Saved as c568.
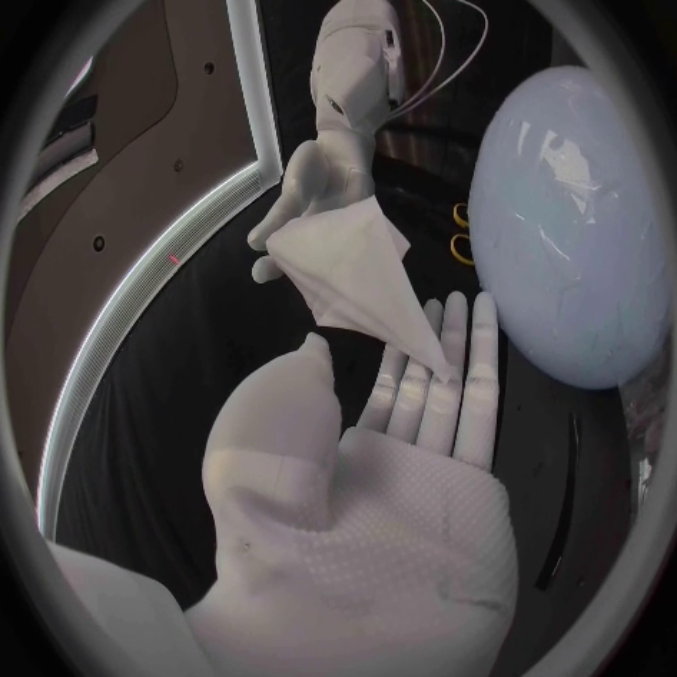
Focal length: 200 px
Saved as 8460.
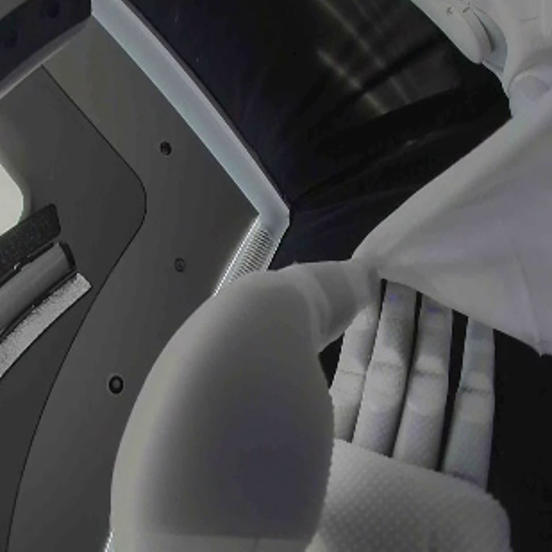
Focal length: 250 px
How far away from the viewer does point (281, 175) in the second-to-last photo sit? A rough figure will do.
Approximately 131 centimetres.

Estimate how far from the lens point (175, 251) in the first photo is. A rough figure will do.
I'd estimate 96 centimetres.

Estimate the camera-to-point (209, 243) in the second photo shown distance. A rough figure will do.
It's 135 centimetres away.

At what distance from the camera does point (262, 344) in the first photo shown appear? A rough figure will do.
About 71 centimetres.

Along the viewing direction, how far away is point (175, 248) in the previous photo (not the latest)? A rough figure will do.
About 95 centimetres.

